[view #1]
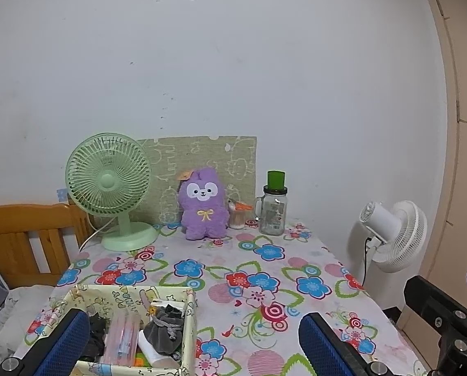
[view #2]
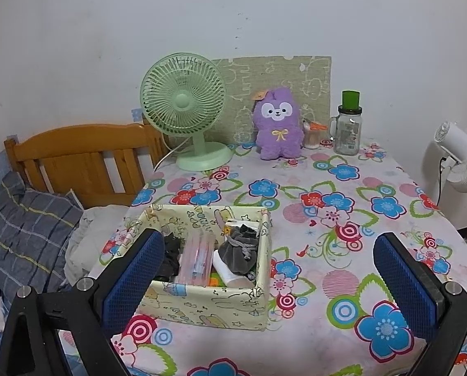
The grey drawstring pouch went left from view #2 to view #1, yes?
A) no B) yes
B)
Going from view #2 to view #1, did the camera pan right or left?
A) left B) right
B)
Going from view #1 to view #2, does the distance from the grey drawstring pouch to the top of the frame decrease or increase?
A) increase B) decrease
B)
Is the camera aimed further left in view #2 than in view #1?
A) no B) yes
B)
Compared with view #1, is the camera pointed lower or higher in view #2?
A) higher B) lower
B)
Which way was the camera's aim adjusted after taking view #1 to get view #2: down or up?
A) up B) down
B)
